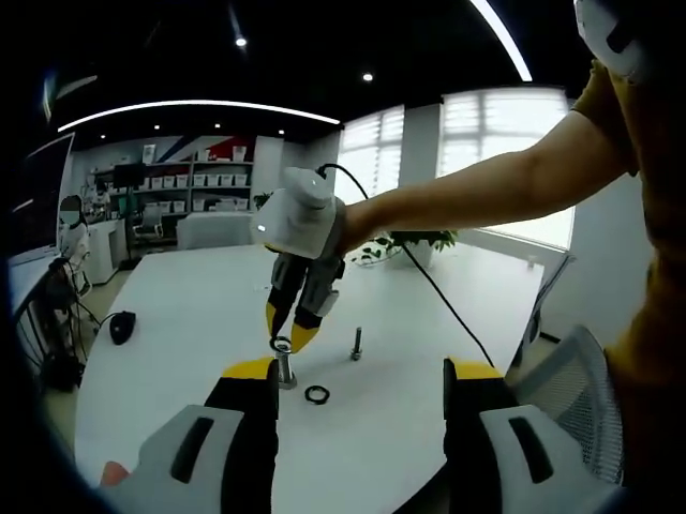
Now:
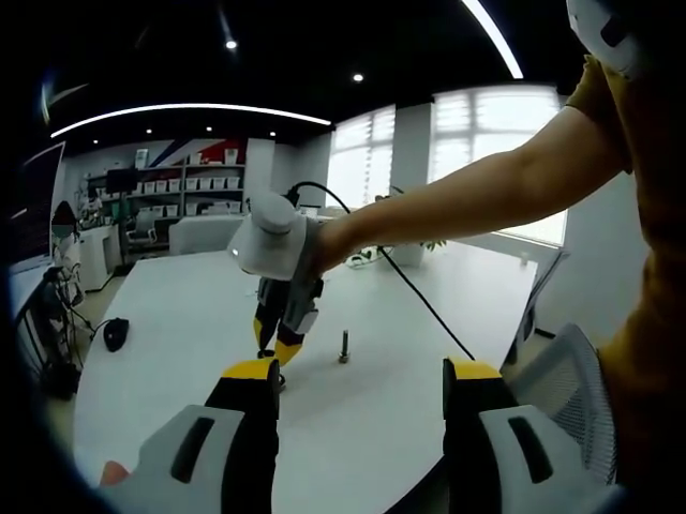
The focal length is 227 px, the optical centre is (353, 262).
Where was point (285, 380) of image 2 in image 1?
[295, 376]
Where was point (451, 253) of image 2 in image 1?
[459, 254]
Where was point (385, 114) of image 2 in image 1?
[394, 114]
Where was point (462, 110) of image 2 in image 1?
[471, 112]
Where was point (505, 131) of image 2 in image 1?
[513, 133]
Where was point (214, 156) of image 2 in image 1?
[222, 153]
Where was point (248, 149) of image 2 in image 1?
[256, 146]
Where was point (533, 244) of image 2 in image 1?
[539, 247]
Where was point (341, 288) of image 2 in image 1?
[350, 285]
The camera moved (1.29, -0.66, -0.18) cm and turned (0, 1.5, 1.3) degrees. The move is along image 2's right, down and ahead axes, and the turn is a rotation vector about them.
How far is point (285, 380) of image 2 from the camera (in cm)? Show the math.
Same point in image 1: (295, 376)
Lens distortion: too large to triangulate
Depth ~ 30.2 cm
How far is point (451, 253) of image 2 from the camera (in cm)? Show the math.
Same point in image 1: (459, 254)
Lens distortion: too large to triangulate
Depth ~ 149.1 cm
